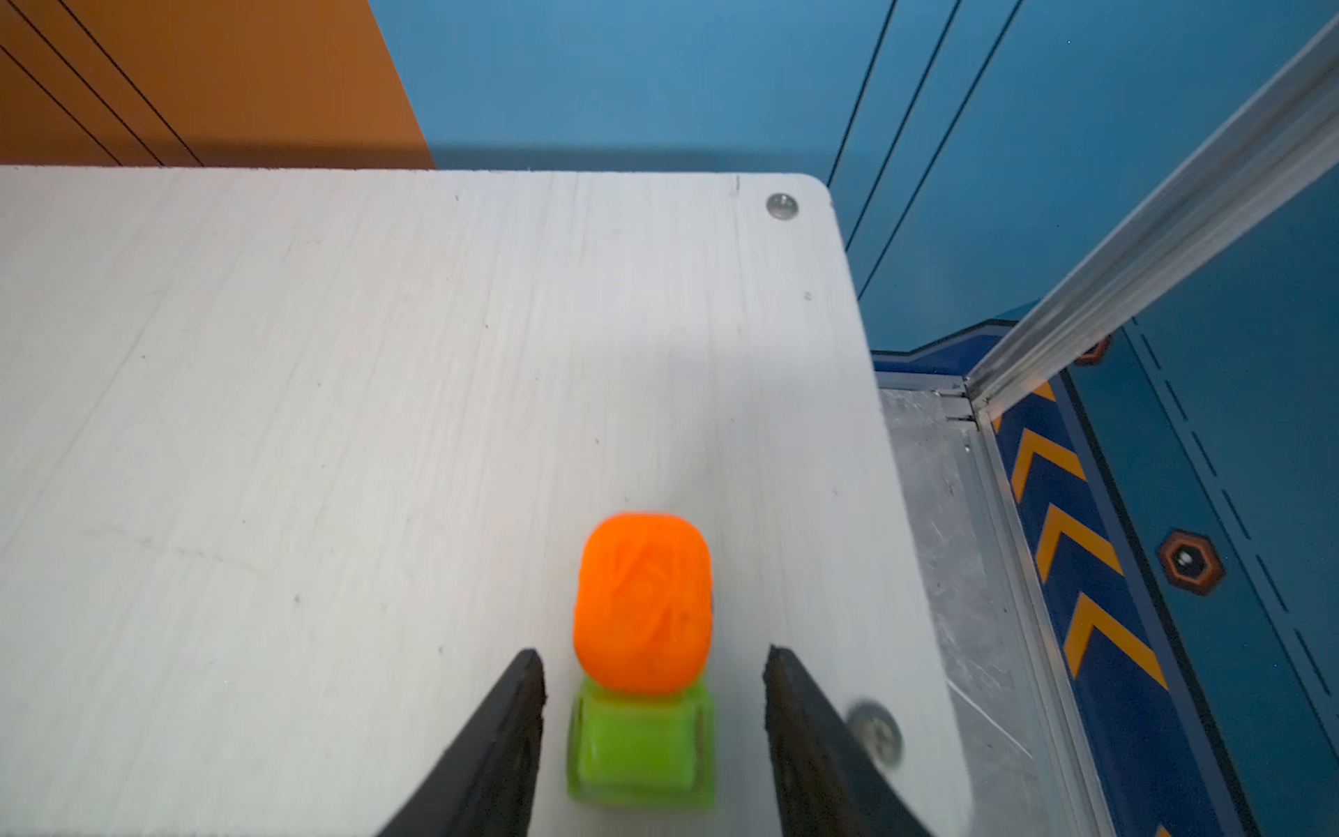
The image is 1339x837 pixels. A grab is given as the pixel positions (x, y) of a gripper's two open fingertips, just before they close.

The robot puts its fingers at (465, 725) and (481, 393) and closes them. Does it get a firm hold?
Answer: No

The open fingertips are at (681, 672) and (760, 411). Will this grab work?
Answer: No

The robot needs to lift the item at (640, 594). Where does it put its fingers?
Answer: [[538, 654], [752, 651]]

